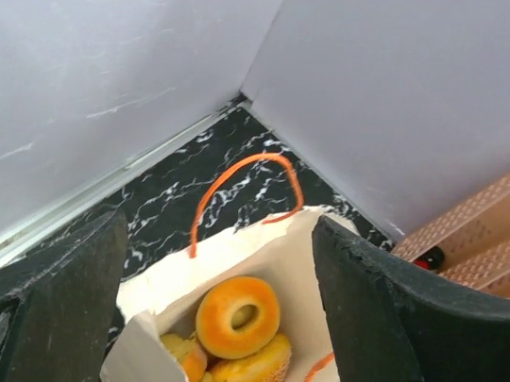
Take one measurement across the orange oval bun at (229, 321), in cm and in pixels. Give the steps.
Actual span ≈ 9.6 cm
Edge pixels: (198, 337), (276, 298)
Apparent span = sqrt((276 - 198)^2 + (337 - 298)^2) = 87 px
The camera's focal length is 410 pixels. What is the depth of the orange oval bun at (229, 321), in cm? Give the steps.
Depth = focal length * actual span / apparent span = 410 * 9.6 / 87 = 45.2 cm
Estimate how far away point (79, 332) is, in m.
0.107
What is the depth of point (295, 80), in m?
0.734
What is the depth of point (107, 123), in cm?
54.1
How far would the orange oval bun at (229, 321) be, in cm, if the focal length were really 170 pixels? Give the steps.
Depth = focal length * actual span / apparent span = 170 * 9.6 / 87 = 18.8 cm
